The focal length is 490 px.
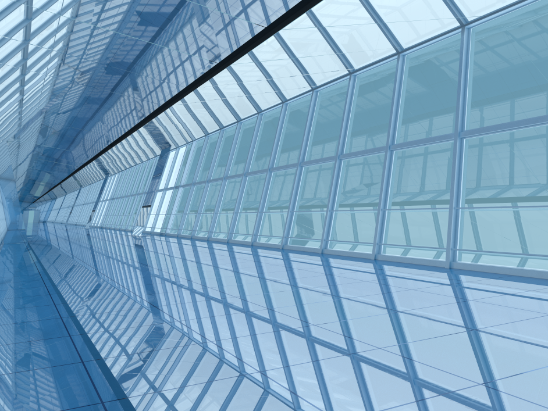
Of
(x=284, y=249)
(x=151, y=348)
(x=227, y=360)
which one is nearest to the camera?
(x=227, y=360)

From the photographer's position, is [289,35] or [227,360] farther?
[289,35]

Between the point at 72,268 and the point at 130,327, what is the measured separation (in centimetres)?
648

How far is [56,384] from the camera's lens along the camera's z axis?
12.3ft

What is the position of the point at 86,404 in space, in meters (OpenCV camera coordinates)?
(-1.09, 1.09, 3.36)

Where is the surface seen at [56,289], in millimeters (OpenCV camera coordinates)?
(-3265, 1174, 8169)

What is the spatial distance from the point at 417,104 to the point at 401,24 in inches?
1744

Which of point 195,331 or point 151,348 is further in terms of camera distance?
point 195,331

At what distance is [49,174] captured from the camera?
34.7 meters

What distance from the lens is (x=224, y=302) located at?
6494 mm

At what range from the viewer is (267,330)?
16.4 ft

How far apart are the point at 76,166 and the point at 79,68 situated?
66.8 ft

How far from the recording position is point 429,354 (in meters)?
4.07

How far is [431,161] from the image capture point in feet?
164

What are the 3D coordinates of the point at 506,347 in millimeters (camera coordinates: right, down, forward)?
(1722, 996, 4157)

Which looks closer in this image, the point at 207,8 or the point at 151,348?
the point at 151,348

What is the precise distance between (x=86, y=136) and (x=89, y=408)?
16305 mm

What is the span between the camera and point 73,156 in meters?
24.0

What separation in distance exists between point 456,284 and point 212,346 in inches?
155

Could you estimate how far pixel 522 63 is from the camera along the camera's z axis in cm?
5447

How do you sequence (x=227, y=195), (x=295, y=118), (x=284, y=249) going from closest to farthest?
(x=284, y=249), (x=227, y=195), (x=295, y=118)

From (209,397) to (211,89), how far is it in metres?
8.41

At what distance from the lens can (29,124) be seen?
17193 millimetres
